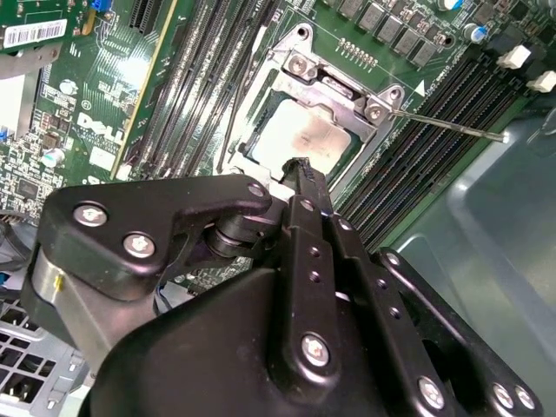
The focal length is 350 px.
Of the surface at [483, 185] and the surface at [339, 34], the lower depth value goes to the surface at [339, 34].
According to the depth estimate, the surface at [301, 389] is six centimetres from the camera.
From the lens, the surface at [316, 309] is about eight centimetres away.
